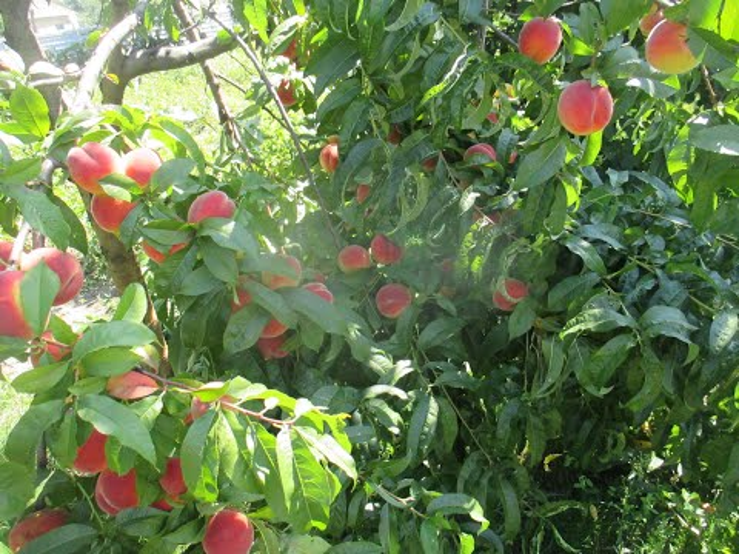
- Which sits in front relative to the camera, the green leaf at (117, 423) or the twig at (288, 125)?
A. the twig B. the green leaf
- B
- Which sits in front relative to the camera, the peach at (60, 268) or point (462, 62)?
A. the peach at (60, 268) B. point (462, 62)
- A
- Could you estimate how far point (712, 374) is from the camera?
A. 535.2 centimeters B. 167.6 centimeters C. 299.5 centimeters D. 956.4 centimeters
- B
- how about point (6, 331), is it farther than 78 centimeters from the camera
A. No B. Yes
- B
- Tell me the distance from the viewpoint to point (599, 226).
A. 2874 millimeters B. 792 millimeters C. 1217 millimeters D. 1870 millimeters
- D
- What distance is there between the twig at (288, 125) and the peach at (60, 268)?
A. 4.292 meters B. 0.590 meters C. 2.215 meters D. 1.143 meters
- B
